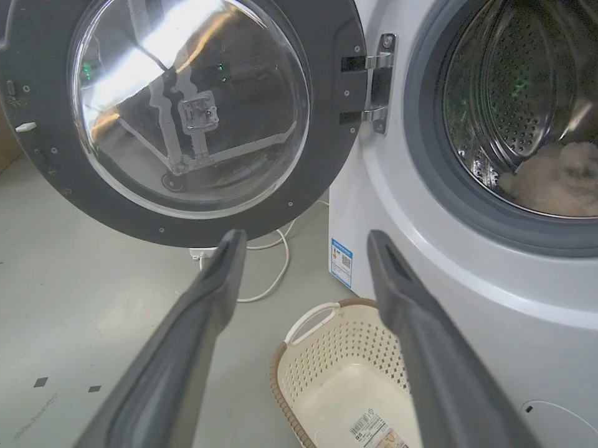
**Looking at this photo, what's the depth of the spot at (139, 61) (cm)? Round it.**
32 centimetres

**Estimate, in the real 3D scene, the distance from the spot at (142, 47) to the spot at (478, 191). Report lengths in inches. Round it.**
19 inches

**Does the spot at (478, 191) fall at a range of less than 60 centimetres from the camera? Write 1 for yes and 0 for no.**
1

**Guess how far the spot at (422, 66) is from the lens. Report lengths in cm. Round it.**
40 centimetres

